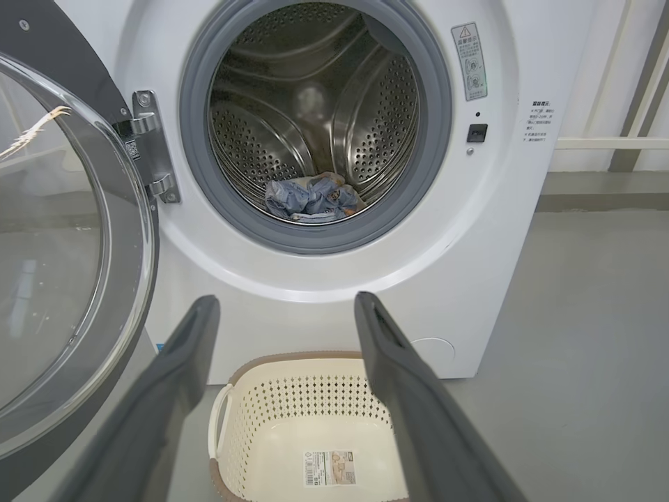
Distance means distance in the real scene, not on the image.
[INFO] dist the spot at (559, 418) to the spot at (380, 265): 38.9 centimeters.
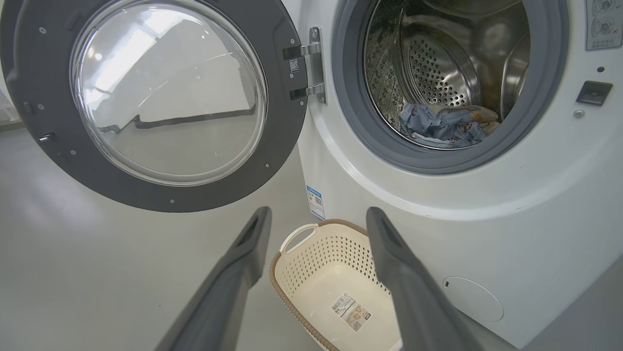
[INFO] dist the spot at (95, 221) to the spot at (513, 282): 125.9 centimeters.
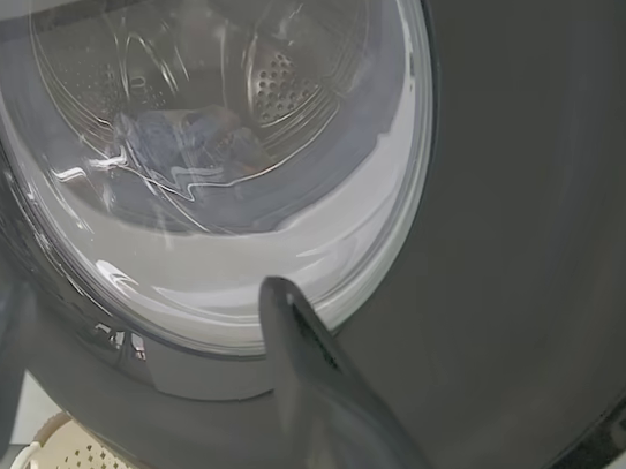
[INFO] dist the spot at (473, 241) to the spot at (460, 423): 7.3 centimeters.
